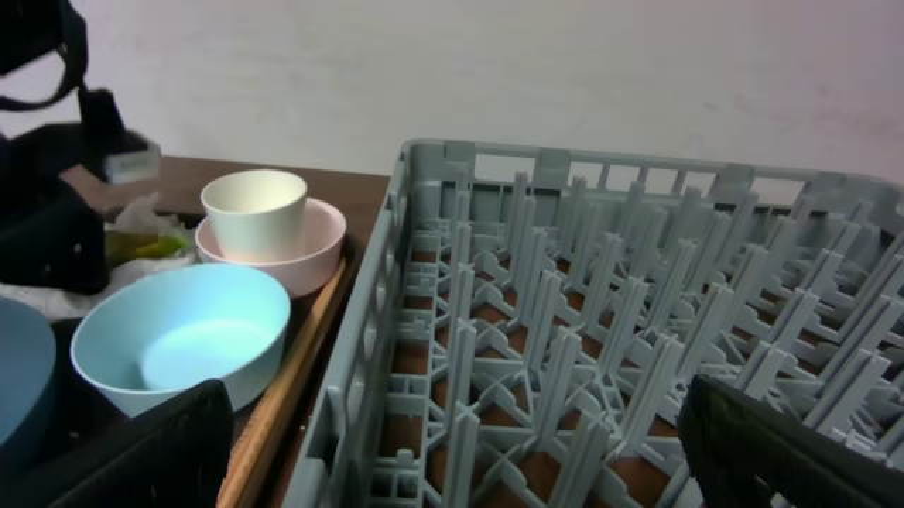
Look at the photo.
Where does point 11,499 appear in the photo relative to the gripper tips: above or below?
below
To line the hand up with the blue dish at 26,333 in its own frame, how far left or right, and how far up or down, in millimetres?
249 left / 83 down
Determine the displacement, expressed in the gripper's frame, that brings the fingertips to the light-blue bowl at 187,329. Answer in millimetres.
186 left / 112 down / 197 forward
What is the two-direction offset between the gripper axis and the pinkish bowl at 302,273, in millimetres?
114 left / 90 down
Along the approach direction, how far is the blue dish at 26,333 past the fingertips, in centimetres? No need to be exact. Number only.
15
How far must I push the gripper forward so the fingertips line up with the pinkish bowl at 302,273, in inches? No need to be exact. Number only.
10
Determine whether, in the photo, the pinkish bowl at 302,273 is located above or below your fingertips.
above
